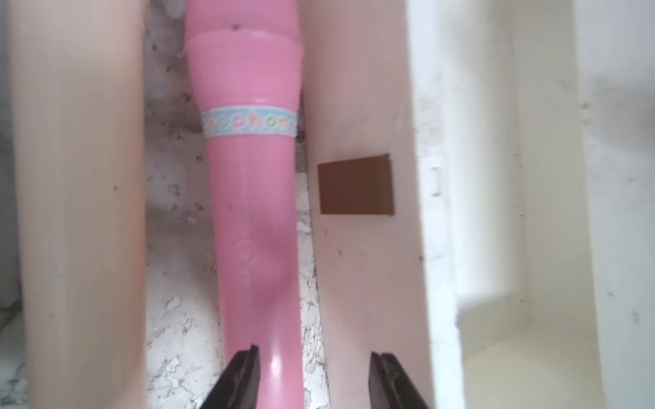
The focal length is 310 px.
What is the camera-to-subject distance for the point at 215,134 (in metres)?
0.106

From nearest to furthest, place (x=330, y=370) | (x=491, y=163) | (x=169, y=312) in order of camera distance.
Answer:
(x=169, y=312), (x=330, y=370), (x=491, y=163)

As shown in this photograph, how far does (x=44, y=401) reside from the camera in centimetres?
8.7

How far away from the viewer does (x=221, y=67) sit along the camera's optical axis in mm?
100

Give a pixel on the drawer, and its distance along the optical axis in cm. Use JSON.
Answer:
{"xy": [360, 268], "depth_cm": 13.0}

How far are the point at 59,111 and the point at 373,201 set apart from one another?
3.93 inches

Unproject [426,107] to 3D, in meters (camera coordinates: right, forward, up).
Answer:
(0.031, 0.098, 0.029)

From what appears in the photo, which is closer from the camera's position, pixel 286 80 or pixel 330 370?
pixel 286 80

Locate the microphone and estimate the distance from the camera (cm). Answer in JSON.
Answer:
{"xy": [253, 195], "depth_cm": 10.6}

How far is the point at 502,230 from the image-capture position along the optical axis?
0.208 meters

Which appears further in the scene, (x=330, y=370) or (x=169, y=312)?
(x=330, y=370)

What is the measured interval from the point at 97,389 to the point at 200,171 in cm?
7.9

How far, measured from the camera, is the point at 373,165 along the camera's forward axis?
0.113 m

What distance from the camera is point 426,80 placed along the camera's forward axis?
0.098 meters

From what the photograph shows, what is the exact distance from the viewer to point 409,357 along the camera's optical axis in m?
0.111

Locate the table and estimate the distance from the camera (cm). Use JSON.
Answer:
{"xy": [173, 340], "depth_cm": 13.1}

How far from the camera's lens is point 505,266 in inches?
8.29

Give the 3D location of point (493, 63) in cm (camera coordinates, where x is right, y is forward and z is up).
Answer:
(10.1, 19.2, 8.1)

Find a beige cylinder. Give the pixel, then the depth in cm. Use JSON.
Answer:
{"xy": [81, 195], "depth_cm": 8.5}

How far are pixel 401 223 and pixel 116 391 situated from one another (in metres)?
0.102

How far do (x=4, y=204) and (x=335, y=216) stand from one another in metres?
0.122
